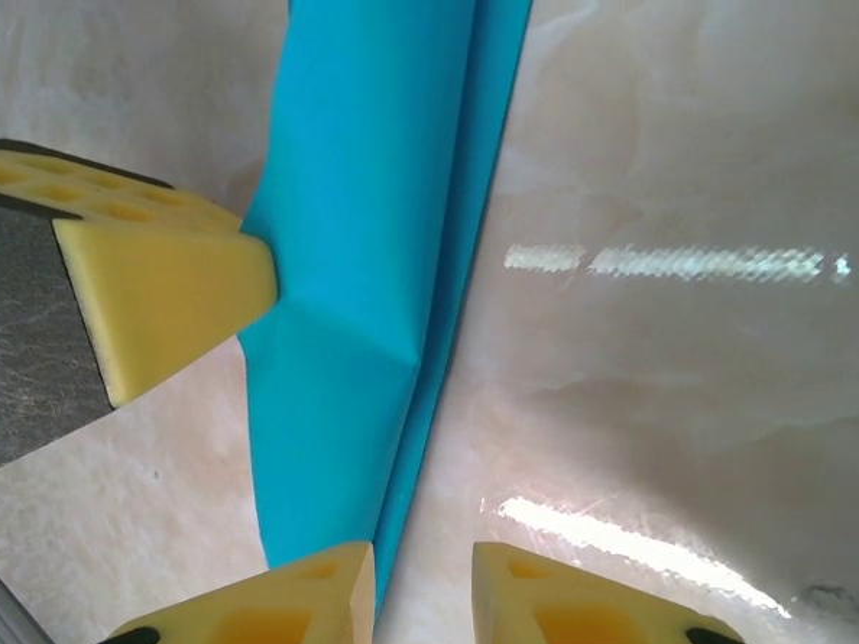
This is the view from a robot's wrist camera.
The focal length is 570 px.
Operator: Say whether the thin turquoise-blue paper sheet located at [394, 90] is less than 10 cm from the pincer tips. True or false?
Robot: true
